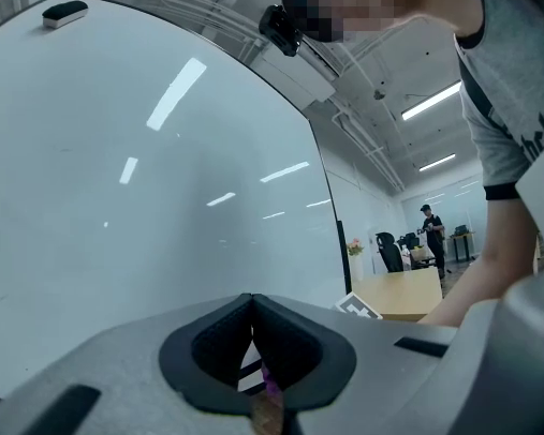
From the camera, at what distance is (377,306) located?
66.7cm

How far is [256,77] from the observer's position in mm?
515

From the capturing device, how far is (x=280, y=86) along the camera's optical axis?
157.8 centimetres

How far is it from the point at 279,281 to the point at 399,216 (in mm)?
6491

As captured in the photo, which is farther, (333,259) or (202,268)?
(333,259)

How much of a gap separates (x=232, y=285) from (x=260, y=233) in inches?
4.63

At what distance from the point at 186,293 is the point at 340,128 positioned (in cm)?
281.4

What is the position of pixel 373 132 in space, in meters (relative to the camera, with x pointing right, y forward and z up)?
(2.662, 3.593, 2.134)

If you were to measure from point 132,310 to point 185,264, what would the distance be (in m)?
0.09

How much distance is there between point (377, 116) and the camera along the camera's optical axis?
3.09 m

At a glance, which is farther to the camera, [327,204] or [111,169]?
[327,204]

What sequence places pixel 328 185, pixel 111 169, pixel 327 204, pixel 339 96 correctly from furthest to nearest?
pixel 339 96 → pixel 328 185 → pixel 327 204 → pixel 111 169

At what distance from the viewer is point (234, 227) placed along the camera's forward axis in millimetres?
278

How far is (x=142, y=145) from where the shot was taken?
17.8 cm

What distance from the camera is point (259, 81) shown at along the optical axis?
51.3 centimetres

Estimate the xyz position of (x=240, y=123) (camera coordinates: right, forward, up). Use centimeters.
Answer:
(-7.2, 36.2, 23.5)

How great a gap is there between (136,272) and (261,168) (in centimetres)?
32.4

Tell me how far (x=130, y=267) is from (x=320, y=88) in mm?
2343

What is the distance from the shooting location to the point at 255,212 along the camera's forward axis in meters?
0.33

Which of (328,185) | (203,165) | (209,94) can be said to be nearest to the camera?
(203,165)

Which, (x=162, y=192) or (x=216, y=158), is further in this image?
(x=216, y=158)

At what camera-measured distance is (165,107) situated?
215mm

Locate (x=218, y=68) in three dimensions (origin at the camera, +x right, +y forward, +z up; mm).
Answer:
(-143, 354, 444)
